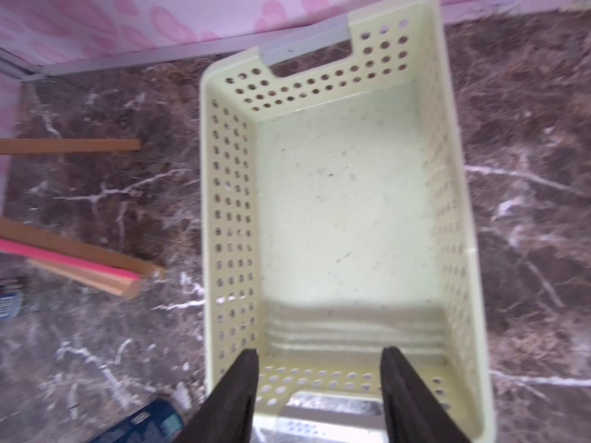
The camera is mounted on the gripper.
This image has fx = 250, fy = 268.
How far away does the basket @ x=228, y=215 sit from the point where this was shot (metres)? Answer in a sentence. The depth at the basket @ x=228, y=215 is 0.262 m.
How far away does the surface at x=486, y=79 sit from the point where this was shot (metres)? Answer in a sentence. The depth at the surface at x=486, y=79 is 0.224 m.
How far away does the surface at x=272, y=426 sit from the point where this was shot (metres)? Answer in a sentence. The depth at the surface at x=272, y=426 is 0.194 m.
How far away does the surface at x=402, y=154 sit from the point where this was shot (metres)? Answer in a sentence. The depth at the surface at x=402, y=154 is 0.247 m.
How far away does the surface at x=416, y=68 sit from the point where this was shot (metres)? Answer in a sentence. The depth at the surface at x=416, y=68 is 0.234 m.
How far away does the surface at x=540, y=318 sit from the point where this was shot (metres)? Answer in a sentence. The depth at the surface at x=540, y=318 is 0.195 m.
